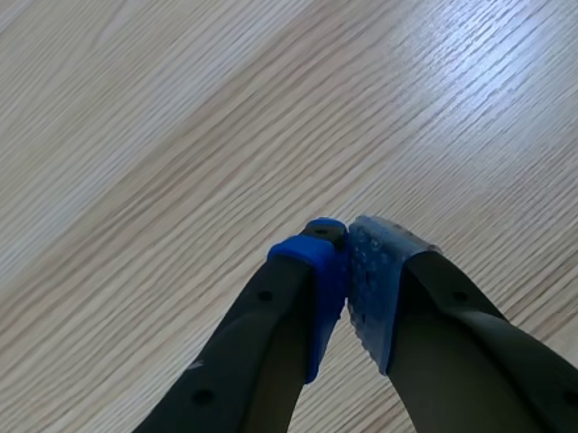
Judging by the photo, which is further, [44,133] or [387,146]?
[44,133]

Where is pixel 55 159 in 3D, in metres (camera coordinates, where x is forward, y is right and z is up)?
(0.260, -0.115, 0.028)

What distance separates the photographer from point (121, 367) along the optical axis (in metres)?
0.22

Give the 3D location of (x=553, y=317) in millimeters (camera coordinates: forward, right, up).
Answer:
(163, 85, -33)

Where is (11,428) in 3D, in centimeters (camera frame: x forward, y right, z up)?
(23.0, -12.2, -9.3)

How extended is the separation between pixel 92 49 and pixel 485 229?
21.4 centimetres

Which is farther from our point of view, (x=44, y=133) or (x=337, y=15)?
(x=44, y=133)

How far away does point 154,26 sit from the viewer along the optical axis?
25.8 centimetres

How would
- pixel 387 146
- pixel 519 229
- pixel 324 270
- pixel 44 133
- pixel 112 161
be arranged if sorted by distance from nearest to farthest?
pixel 324 270
pixel 519 229
pixel 387 146
pixel 112 161
pixel 44 133

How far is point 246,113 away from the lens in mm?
225

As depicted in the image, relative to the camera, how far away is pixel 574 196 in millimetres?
169

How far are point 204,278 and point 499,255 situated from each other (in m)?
0.11

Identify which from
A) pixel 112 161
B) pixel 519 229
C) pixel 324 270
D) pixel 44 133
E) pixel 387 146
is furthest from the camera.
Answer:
pixel 44 133

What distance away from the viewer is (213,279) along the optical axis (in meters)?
0.21

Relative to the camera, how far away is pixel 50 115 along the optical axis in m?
0.27

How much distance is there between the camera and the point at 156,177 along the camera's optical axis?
235 millimetres

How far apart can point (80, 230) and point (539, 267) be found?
0.19m

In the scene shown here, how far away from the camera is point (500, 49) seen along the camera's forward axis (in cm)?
19.1

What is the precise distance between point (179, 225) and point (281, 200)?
0.05 metres

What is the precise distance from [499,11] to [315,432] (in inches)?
6.73

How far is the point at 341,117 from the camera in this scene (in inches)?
8.20

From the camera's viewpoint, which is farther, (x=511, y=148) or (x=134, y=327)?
(x=134, y=327)

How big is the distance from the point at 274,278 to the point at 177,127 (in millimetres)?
159
